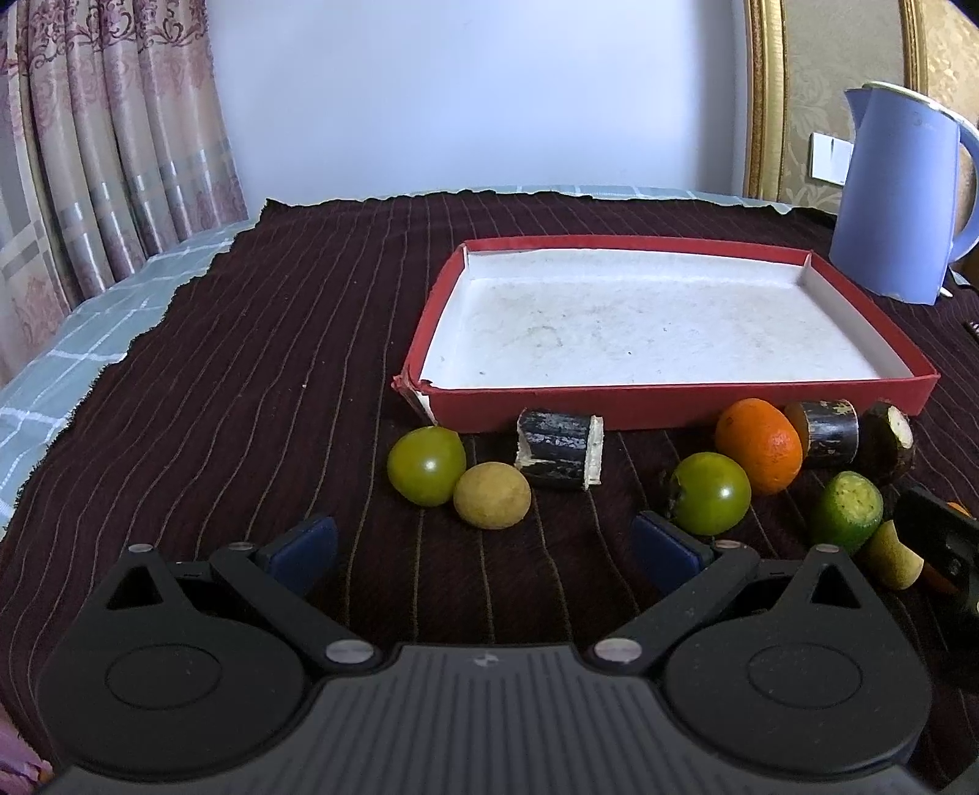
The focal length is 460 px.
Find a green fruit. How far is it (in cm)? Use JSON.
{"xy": [426, 462], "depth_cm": 18.2}
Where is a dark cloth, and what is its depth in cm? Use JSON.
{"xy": [256, 410], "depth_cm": 25.4}
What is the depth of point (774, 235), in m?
0.450
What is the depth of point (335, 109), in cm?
84.3
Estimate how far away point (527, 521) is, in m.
0.182
